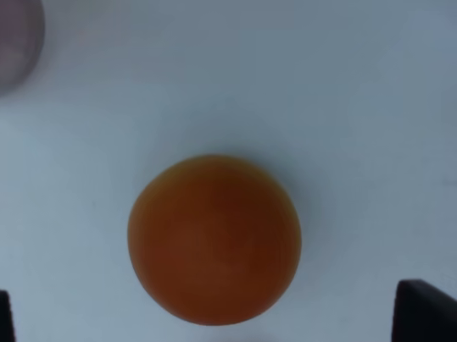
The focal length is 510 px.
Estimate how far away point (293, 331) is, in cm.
22.9
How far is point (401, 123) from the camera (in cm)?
22.0
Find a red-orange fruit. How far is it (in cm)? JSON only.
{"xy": [214, 229], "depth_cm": 19.3}
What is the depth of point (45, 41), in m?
0.210
